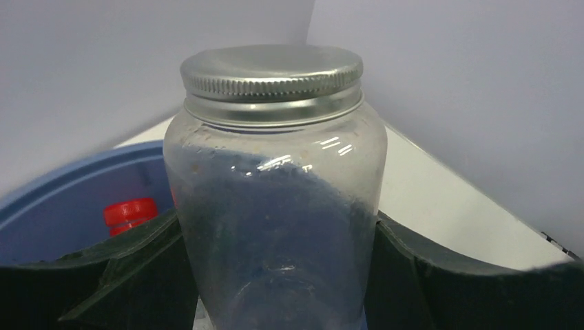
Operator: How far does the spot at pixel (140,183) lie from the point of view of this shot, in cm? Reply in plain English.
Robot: From the lens, the spot at pixel (140,183) is about 20 cm away.
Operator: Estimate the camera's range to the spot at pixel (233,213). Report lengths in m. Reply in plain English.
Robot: The range from the camera to the spot at pixel (233,213) is 0.07 m.
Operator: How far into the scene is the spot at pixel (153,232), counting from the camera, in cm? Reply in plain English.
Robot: The distance between the lens and the spot at pixel (153,232) is 9 cm.
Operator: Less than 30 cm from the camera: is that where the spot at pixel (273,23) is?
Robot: Nope
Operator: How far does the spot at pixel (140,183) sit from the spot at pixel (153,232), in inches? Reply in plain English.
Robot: The estimated distance from the spot at pixel (140,183) to the spot at pixel (153,232) is 5 in.
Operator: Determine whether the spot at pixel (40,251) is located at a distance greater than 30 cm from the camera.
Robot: Nope
